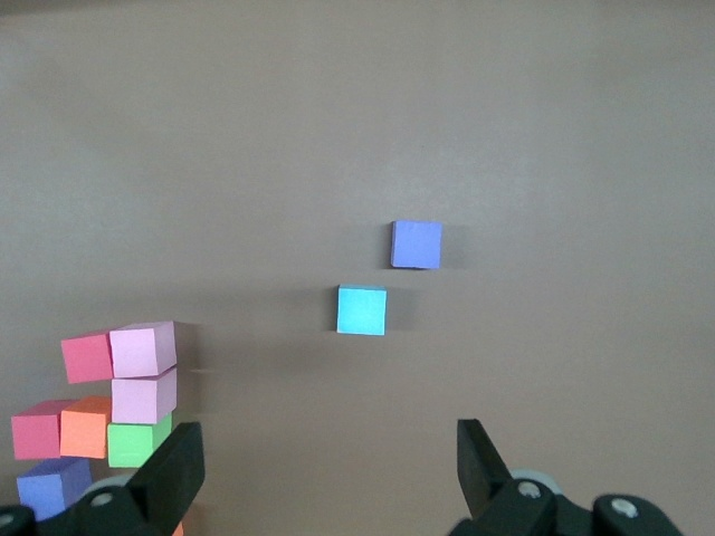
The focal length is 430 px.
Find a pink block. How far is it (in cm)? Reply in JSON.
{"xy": [142, 401], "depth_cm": 56.3}
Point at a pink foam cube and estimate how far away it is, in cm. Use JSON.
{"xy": [36, 427], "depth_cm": 56.9}
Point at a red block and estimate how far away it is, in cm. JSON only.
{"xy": [87, 352], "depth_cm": 56.1}
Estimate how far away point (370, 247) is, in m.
0.610
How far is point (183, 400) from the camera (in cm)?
62.7
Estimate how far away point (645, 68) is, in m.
0.591
